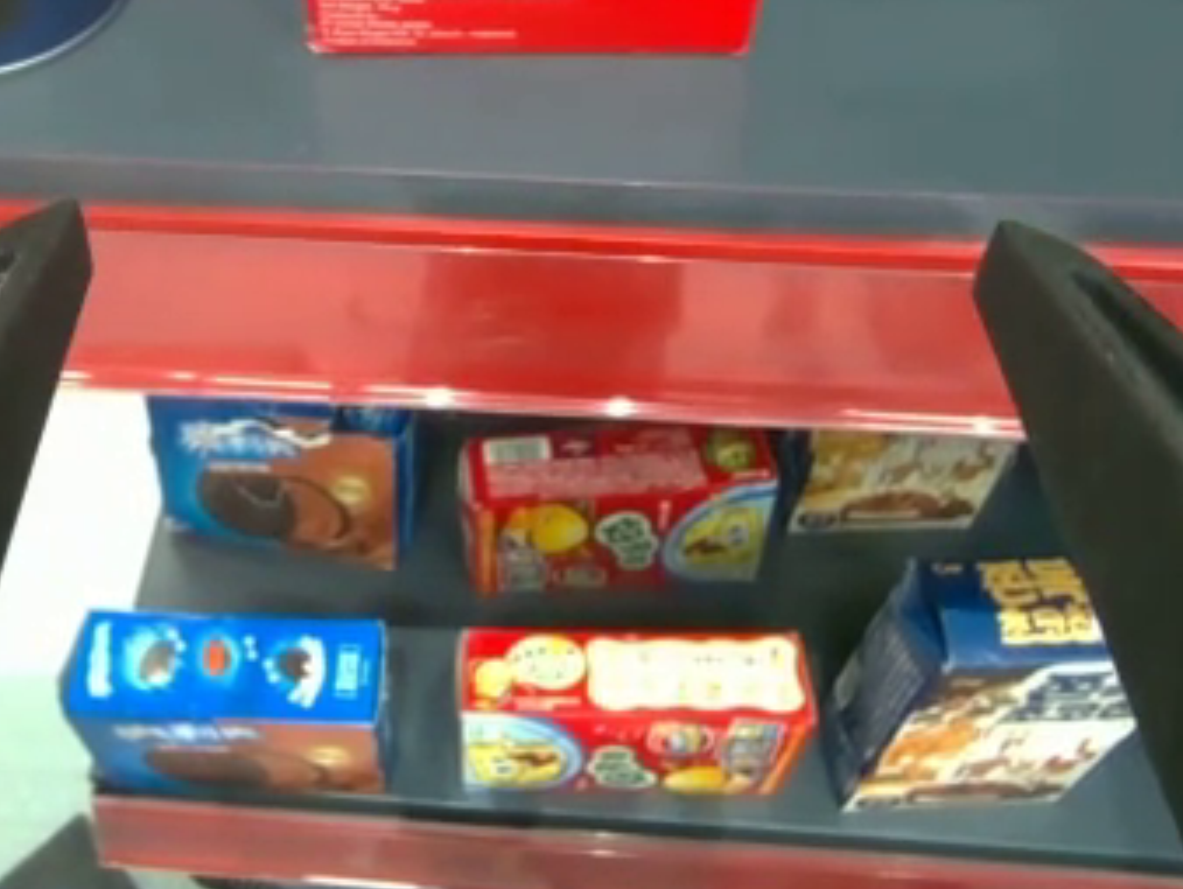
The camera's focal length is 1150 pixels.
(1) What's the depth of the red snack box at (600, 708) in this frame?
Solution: 476 millimetres
